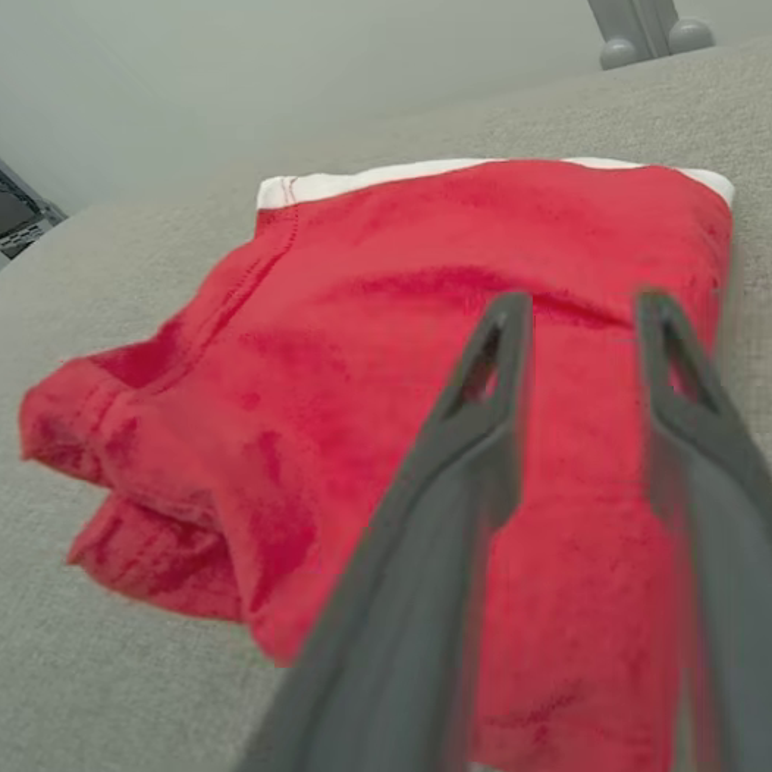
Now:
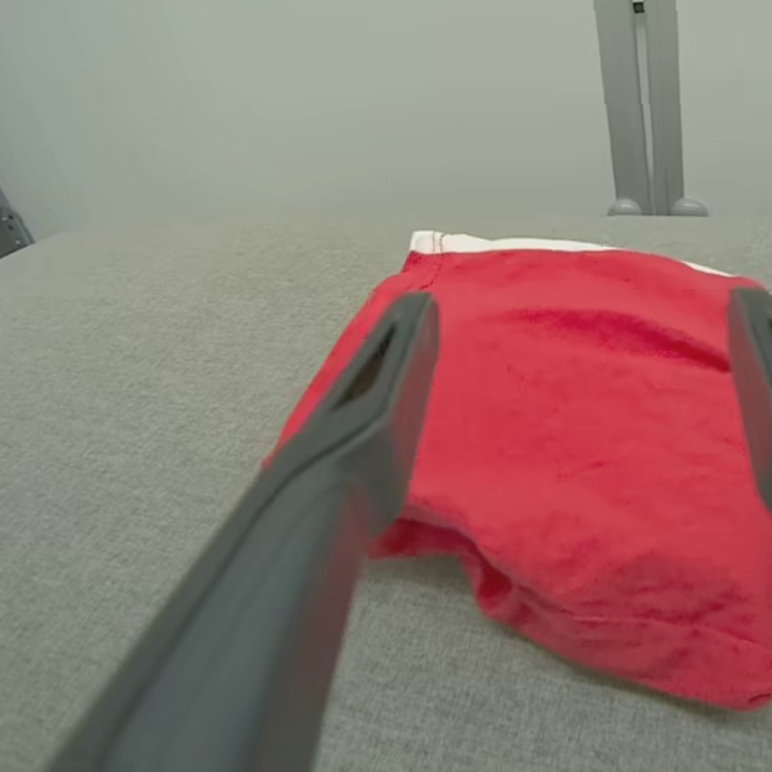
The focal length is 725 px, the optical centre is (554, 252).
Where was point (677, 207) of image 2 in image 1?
[674, 34]
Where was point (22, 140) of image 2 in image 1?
[24, 132]
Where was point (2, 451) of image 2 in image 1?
out of view
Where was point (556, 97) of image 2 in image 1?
out of view
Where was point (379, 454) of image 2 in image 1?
on the gripper
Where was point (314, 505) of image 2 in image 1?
on the gripper
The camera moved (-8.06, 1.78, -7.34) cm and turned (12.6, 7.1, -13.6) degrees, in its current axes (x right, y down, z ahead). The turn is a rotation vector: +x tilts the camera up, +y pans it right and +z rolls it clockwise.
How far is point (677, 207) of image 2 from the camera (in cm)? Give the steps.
Same point in image 1: (674, 34)
Lens distortion: small
With the camera's turn undone = (674, 34) rotated by (-12.6, -7.1, 13.6) degrees = (608, 222)
Shift in x = 608 - 677 = -69 px
Pixels from centre = 608 - 554 = 54 px
Depth = (focal length · move right - pixels from centre · move ahead) / shift = (725 · (-8.06) - 54 · (-7.34)) / (-69) = (-5843.5 - (-396.36)) / (-69) = -5447.14 / (-69) = 78.9 cm
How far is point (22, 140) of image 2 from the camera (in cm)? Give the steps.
Same point in image 1: (24, 132)
Lens distortion: too large to triangulate
Estimated depth ≈ 105.3 cm
